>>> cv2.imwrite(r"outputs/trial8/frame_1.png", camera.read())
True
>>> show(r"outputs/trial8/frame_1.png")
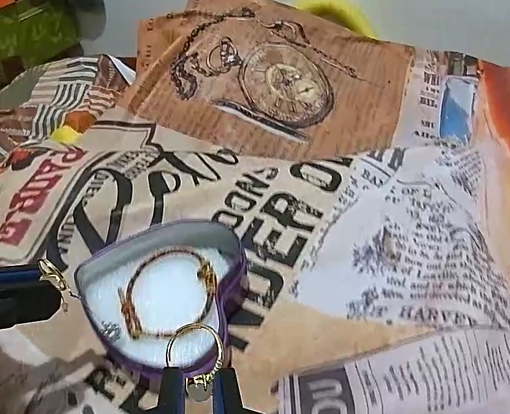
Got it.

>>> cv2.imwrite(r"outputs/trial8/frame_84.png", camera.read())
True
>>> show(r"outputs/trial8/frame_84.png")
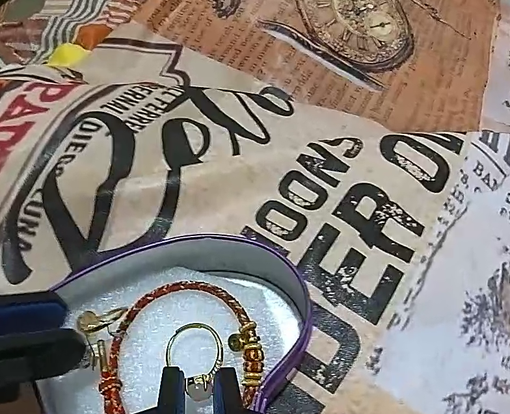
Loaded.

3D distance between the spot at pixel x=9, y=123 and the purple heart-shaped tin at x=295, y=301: 19.0 cm.
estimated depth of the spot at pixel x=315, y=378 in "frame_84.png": 14.3 cm.
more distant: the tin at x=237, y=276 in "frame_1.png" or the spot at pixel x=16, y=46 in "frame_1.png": The spot at pixel x=16, y=46 in "frame_1.png".
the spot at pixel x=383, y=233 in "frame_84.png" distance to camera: 17.7 cm.
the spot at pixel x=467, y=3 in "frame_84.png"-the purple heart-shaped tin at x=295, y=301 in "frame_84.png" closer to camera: The purple heart-shaped tin at x=295, y=301 in "frame_84.png".
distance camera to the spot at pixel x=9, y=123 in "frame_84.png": 20.2 cm.
